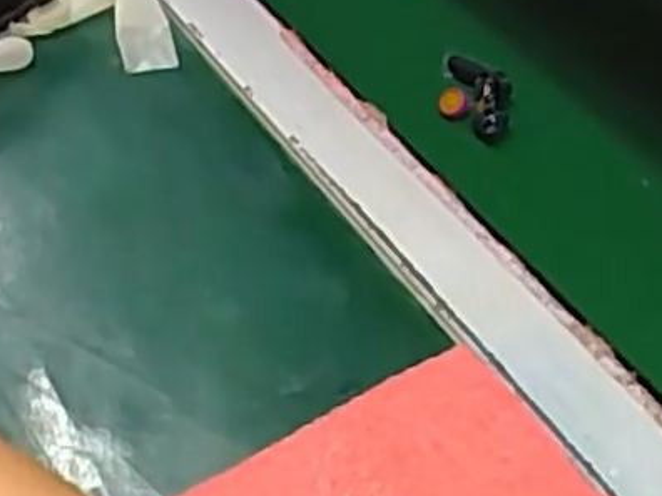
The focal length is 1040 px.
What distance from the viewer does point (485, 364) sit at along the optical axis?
0.339 metres

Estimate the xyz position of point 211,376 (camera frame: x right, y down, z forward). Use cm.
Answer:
(-3.9, 4.3, 35.2)

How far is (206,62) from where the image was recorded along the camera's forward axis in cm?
47.3

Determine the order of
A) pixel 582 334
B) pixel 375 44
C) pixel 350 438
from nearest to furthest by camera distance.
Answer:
pixel 350 438 → pixel 582 334 → pixel 375 44

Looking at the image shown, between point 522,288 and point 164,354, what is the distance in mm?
126

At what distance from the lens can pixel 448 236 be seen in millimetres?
388

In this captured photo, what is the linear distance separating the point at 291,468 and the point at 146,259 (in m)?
0.117

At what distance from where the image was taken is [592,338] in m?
0.351

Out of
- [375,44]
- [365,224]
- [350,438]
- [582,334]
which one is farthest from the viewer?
[375,44]

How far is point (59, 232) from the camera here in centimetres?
41.2

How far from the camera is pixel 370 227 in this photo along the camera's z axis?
0.392 m

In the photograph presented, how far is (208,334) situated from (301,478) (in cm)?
7.4

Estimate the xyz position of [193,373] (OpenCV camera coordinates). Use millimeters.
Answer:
(-46, 42, 353)

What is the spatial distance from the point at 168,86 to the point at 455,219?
153 millimetres

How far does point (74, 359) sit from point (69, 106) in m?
0.152

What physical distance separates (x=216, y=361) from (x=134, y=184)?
0.105m

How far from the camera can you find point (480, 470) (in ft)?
1.007

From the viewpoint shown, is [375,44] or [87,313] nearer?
[87,313]

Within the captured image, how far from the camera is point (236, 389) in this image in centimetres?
34.7

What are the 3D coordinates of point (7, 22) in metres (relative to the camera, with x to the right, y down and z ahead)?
(-0.147, -0.103, 0.486)

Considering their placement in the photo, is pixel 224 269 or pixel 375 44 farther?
pixel 375 44

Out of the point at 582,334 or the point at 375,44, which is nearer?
the point at 582,334

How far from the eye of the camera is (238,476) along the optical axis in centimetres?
31.2
